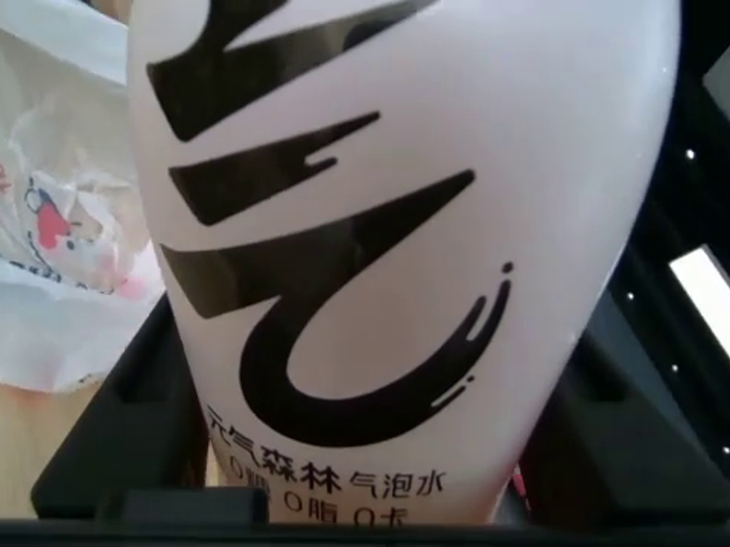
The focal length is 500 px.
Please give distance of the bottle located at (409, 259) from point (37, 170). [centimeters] 40 cm
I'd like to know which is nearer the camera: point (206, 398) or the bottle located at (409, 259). the bottle located at (409, 259)
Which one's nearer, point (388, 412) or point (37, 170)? point (388, 412)
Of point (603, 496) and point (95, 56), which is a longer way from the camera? point (95, 56)
